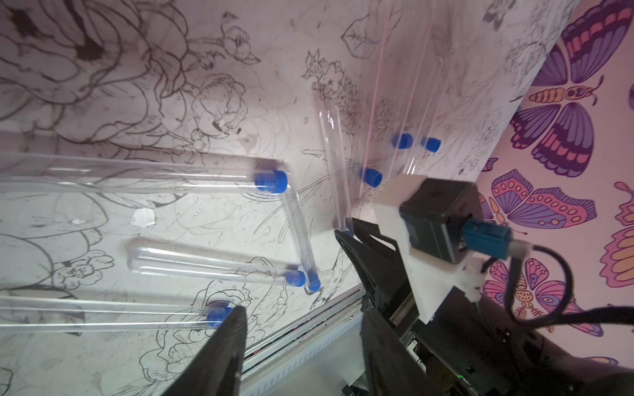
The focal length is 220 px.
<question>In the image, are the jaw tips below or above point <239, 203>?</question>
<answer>below</answer>
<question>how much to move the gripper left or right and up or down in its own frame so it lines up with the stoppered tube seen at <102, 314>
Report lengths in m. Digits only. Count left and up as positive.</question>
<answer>[0.122, -0.032]</answer>
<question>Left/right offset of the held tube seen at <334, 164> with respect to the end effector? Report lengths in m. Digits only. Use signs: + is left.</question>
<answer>-0.026</answer>
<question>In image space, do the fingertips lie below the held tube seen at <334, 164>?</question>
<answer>yes</answer>
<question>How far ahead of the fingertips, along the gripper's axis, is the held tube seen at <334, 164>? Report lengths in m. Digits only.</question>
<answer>0.130</answer>
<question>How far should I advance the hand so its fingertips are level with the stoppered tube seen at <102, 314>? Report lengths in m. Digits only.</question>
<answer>0.026</answer>
